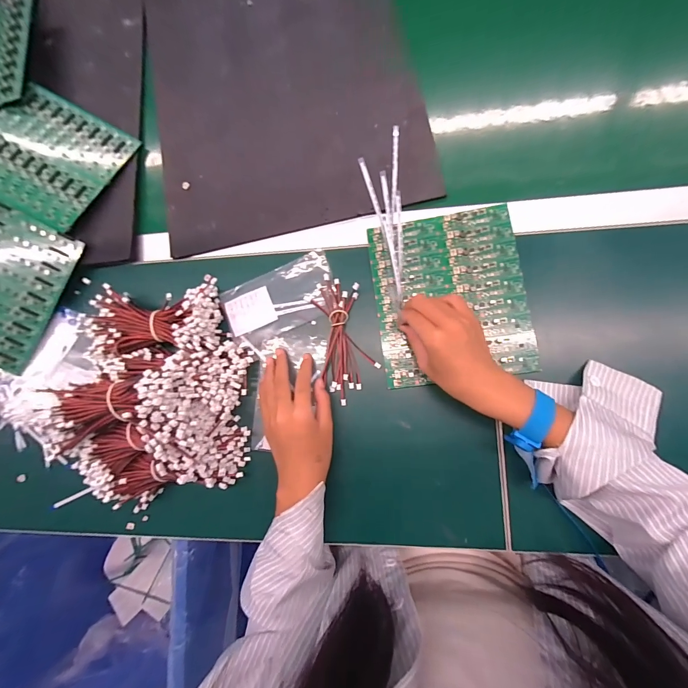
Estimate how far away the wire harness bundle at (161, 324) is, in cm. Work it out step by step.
Endpoints: (87, 326), (222, 314)
True size ≈ 16.9 cm
Size in pixels = sqrt((222 - 87)^2 + (326 - 314)^2) = 136 px
Focal length ≈ 330 px
Depth = focal length * true size / size in pixels = 330 * 16.9 / 136 = 41.0 cm
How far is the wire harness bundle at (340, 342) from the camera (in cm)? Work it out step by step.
Endpoints: (326, 279), (356, 390)
True size ≈ 13.6 cm
Size in pixels = sqrt((356 - 326)^2 + (390 - 279)^2) = 115 px
Depth = focal length * true size / size in pixels = 330 * 13.6 / 115 = 39.0 cm
